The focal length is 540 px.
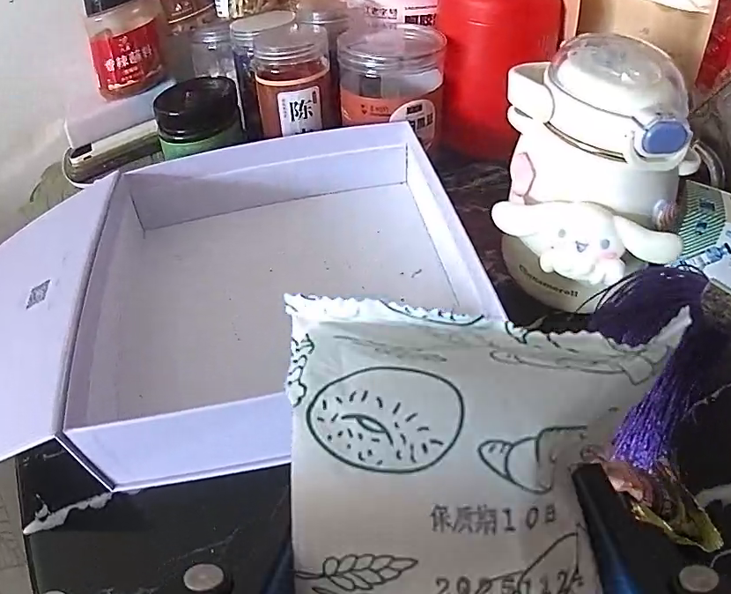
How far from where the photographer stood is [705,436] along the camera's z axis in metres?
0.261

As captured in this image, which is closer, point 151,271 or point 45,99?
point 151,271

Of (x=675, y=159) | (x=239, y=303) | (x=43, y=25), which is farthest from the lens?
(x=43, y=25)

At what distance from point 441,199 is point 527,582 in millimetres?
279

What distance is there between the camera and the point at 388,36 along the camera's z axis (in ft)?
1.315

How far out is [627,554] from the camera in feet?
0.246

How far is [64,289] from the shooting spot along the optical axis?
29.3 cm

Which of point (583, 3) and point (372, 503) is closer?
point (372, 503)

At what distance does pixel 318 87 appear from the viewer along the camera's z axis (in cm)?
40.4

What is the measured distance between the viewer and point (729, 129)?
356 mm

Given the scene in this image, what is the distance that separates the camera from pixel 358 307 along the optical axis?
0.110 meters

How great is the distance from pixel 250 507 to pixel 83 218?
0.232 metres

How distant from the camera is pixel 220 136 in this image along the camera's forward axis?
1.384 ft

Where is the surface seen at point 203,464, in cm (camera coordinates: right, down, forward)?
(-8.7, 8.5, 26.3)

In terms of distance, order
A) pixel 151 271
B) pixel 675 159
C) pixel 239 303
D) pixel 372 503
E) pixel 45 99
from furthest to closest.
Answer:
pixel 45 99 → pixel 151 271 → pixel 239 303 → pixel 675 159 → pixel 372 503

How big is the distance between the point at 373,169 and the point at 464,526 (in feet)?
1.205

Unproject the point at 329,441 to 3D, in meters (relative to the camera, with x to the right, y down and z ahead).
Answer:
(-0.007, 0.025, 0.092)

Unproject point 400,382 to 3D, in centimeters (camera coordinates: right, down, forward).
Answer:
(0.6, 1.5, 9.4)

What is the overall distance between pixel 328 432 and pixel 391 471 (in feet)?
0.044

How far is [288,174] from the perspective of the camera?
411mm

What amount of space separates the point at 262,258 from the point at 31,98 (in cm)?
34.8

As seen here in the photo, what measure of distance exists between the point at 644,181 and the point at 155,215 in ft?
1.144

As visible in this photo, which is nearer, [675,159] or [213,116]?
[675,159]
